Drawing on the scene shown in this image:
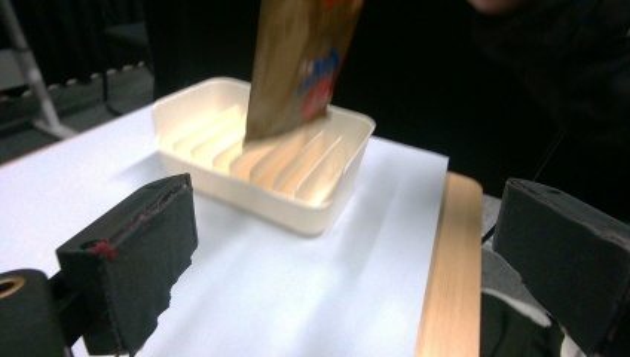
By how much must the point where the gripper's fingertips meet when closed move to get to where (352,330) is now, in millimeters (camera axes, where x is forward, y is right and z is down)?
(153, 22, 120)

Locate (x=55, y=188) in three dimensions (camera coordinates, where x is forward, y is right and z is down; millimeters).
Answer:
(364, -295, 12)

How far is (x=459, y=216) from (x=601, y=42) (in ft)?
0.801

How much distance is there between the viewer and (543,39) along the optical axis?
0.851 ft

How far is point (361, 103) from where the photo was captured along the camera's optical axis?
1001mm

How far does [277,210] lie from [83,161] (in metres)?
0.275

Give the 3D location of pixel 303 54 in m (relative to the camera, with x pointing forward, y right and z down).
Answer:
(0.205, -0.006, -0.079)

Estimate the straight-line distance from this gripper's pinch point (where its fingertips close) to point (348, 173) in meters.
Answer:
0.216

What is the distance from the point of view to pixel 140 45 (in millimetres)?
1488

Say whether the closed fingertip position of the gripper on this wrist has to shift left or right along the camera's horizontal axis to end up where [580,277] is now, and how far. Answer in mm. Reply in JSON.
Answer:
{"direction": "right", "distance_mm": 43}

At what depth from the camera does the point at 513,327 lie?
34.1 centimetres

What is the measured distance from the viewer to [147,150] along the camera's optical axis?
1.457 feet

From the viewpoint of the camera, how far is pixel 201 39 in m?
1.299

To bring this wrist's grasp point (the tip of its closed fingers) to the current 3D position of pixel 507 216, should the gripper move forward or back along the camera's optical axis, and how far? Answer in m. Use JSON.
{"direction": "back", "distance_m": 0.028}

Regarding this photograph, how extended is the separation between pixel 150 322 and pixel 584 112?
0.360 meters

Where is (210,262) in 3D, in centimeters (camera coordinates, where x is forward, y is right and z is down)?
(30.5, -9.8, 8.0)

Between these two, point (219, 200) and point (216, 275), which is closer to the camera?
point (216, 275)

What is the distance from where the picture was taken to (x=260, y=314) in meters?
0.269

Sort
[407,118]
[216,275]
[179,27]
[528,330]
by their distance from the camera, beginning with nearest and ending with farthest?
1. [216,275]
2. [528,330]
3. [407,118]
4. [179,27]

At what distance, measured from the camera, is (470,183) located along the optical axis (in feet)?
1.642

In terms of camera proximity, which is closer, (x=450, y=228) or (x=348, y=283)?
(x=348, y=283)

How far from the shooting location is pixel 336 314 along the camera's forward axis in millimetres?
276

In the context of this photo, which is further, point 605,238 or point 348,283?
point 348,283

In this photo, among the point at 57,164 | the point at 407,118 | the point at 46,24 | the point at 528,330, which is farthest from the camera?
the point at 46,24

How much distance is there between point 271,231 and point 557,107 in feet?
0.995

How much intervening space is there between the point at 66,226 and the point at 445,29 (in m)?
0.859

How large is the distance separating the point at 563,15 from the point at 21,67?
1905 millimetres
